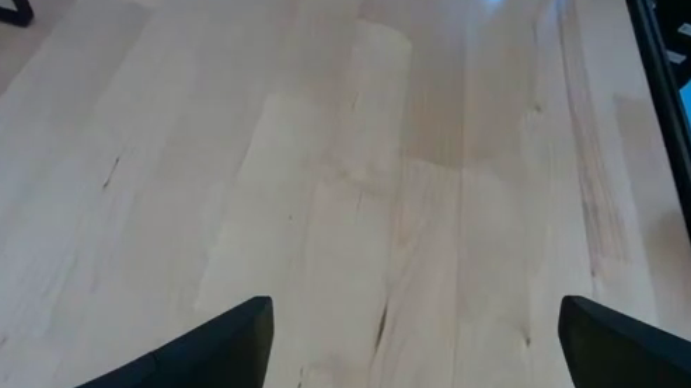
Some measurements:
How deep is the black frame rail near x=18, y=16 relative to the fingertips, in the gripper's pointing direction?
It's 216 mm.
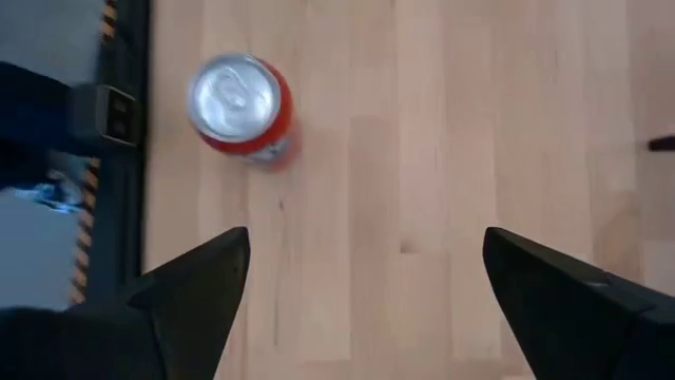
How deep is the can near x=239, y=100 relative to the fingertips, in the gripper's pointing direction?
It's 112 mm.
